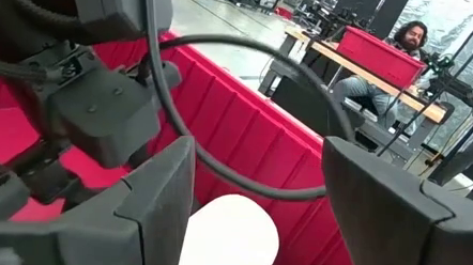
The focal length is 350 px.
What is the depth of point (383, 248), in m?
0.072
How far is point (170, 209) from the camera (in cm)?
7.7
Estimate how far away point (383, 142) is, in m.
2.416
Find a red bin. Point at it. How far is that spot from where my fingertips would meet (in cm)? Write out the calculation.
Where the fingertips would meet: pixel (258, 148), depth: about 10.9 cm
Red bin: pixel (376, 56), depth: about 227.4 cm
Ahead = object depth - fingertip depth = 227.4 - 10.9 = 216.5 cm
Right of the fingertips: about 99.2 cm
Down from the fingertips: about -24.3 cm
Straight-line distance = sqrt(ahead^2 + right^2 + down^2) = sqrt(216.5^2 + 99.2^2 + (-24.3)^2) = 239.4 cm
